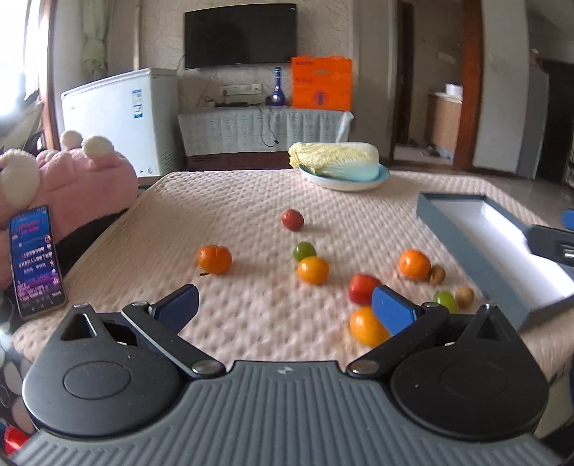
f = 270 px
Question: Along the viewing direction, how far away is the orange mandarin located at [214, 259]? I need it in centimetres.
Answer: Around 29.5 cm.

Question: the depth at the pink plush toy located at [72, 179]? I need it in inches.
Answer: Around 12.8 in.

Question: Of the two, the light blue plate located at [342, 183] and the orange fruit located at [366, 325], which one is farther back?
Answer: The light blue plate.

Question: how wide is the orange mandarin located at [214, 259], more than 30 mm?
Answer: Yes.

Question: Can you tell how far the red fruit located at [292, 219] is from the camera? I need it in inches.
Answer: Around 15.3 in.

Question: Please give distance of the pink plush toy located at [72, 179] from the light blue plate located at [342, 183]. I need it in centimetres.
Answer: Around 49.0 cm.

